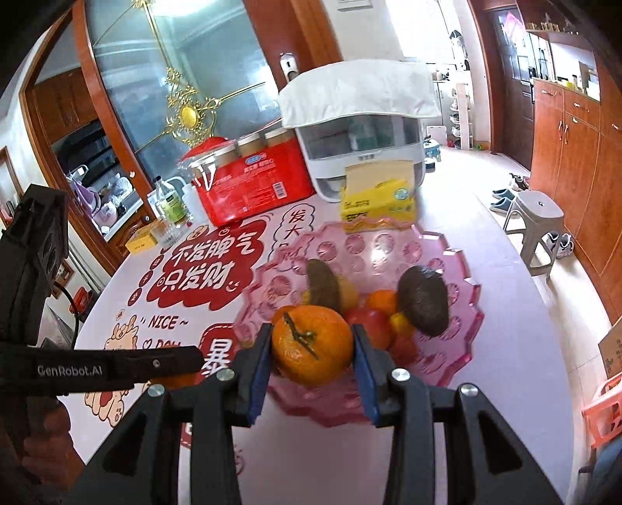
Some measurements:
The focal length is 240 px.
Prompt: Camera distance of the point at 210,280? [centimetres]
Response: 46.0 cm.

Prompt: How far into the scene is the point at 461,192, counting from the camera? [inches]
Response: 17.2 in.

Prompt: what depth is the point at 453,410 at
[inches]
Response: 2.4 in.

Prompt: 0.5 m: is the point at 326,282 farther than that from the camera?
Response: No.

